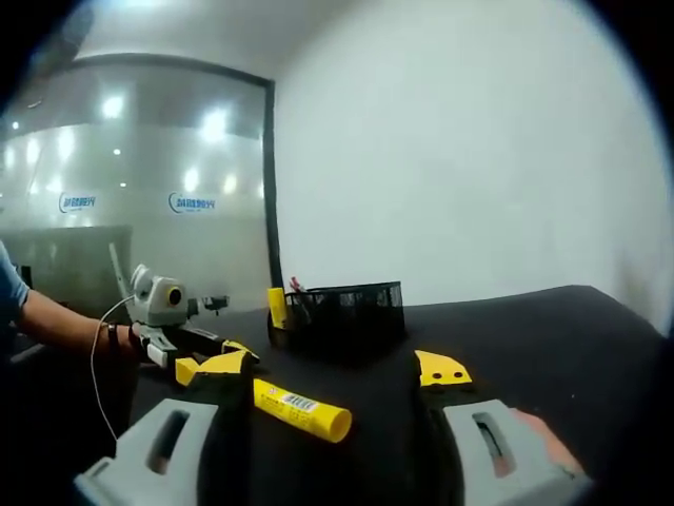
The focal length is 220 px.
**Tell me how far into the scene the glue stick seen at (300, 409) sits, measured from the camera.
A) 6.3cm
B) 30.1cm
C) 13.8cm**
C

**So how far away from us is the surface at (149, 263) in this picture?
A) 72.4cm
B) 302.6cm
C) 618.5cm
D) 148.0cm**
A

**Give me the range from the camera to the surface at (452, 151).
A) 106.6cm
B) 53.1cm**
B

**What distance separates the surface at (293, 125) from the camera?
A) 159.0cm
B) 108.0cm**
B

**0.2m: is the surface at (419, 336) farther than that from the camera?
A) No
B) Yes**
B

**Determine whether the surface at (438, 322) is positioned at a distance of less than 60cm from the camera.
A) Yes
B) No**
A

